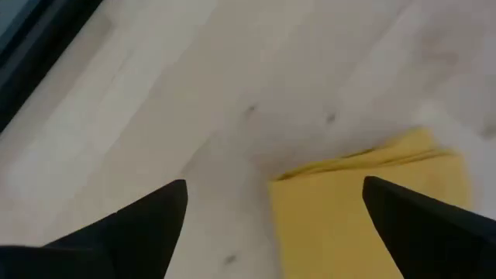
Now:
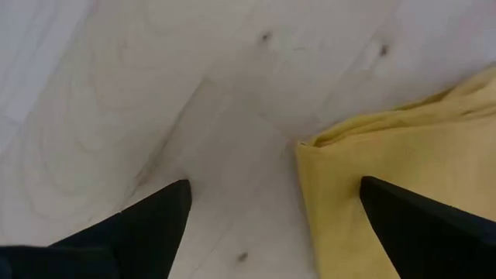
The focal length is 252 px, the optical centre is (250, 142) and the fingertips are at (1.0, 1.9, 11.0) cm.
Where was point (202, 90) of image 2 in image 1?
[206, 145]
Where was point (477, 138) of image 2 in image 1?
[397, 179]
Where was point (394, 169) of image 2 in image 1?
[337, 198]
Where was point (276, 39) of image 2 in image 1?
[259, 110]
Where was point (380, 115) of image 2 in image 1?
[329, 160]
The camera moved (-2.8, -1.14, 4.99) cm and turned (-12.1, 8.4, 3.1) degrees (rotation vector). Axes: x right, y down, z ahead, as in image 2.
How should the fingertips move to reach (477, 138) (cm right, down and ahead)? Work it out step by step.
In image 1: (397, 179)
Lens distortion: small
Corrected for the turn = (397, 179) rotated by (12.1, -8.4, -3.1) degrees = (351, 118)
Parallax in x = 351 - 477 = -126 px
Pixels from centre = 351 - 250 = 101 px
Depth = (focal length * move right - pixels from centre * move ahead) / parallax = (252 * (-2.8) - 101 * 4.99) / (-126) = (-705.6 - 503.99) / (-126) = -1209.59 / (-126) = 9.6 cm
Right of the camera: about 8.8 cm
Down from the camera: about -0.1 cm
From the fingertips = (right, down, depth) - fingertips = (8.8, -0.1, 9.6) - (1.0, 1.9, 11.0) = (7.8, -2.0, -1.4) cm
Between the fingers? no
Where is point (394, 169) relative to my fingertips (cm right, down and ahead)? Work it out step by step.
In image 1: (337, 198)
Lens distortion: small
Corrected for the turn = (337, 198) rotated by (12.1, -8.4, -3.1) degrees = (297, 139)
Parallax in x = 297 - 394 = -97 px
Pixels from centre = 297 - 250 = 47 px
Depth = (focal length * move right - pixels from centre * move ahead) / parallax = (252 * (-2.8) - 47 * 4.99) / (-97) = (-705.6 - 234.53) / (-97) = -940.13 / (-97) = 9.7 cm
Right of the camera = (x - centre x) * depth / focal length = (394 - 250) * 9.7 / 252 = 5.5 cm
Down from the camera = (y - centre y) * depth / focal length = (169 - 142) * 9.7 / 252 = 1.0 cm
From the fingertips = (right, down, depth) - fingertips = (5.5, 1.0, 9.7) - (1.0, 1.9, 11.0) = (4.5, -0.9, -1.3) cm
Between the fingers? maybe
